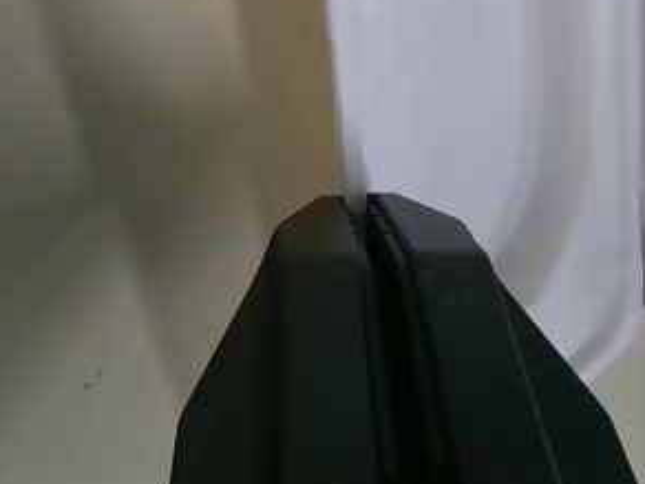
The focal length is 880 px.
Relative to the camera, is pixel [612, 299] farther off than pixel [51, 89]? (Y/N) Y
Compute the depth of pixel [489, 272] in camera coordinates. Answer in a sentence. It's about 7.7 centimeters away.
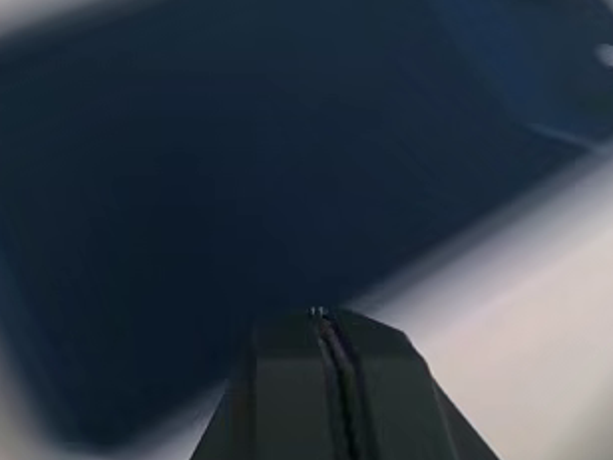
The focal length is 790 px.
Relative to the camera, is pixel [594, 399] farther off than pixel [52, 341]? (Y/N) Y
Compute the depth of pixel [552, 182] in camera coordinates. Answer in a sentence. It's about 18.1 centimeters away.
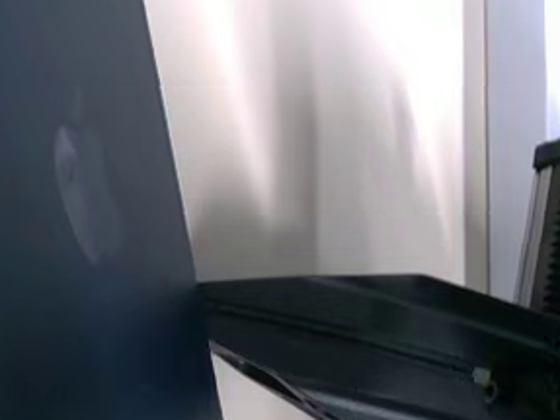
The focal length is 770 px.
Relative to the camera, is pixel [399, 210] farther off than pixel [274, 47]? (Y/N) Y
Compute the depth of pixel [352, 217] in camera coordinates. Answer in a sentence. It's about 18.7 centimeters away.
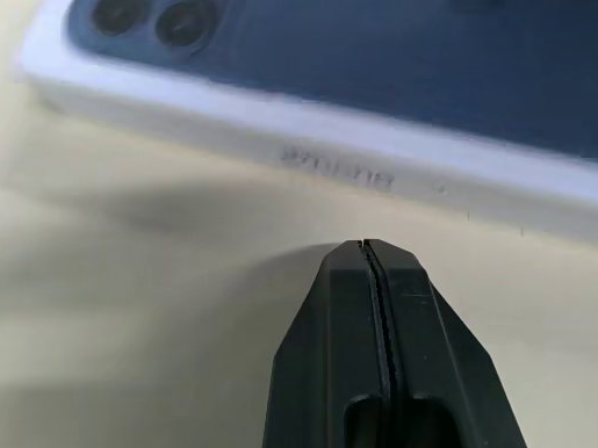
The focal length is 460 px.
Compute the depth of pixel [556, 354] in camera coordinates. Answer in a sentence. It's about 9.0 centimeters away.
